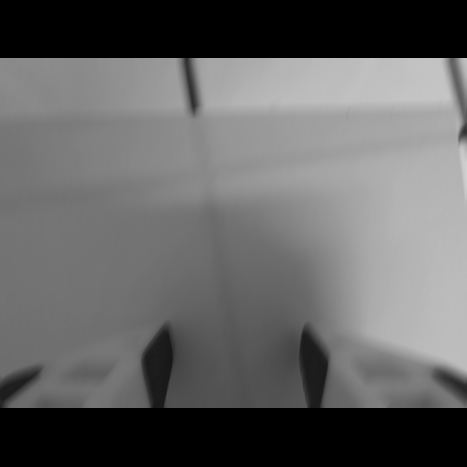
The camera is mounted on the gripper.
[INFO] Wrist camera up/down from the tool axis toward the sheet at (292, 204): up
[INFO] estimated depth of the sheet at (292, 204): 0.101 meters
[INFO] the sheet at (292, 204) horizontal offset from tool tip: 0.019 meters right
